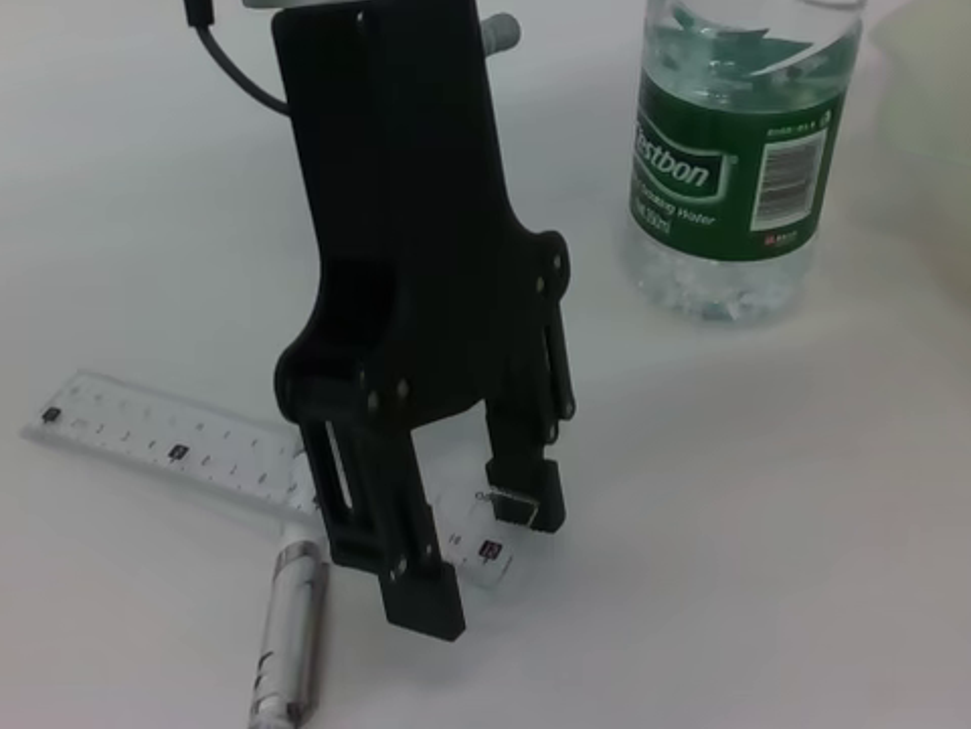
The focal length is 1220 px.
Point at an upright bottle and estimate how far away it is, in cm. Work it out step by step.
Location: (741, 61)
Edges: (643, 19), (858, 50)
Apparent span = sqrt((858 - 643)^2 + (50 - 19)^2) = 217 px
Real span ≈ 5.9 cm
Depth = focal length * real span / apparent span = 1220 * 5.9 / 217 = 33.2 cm
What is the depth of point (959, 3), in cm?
44.6
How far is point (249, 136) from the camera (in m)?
0.502
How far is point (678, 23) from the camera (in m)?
0.345
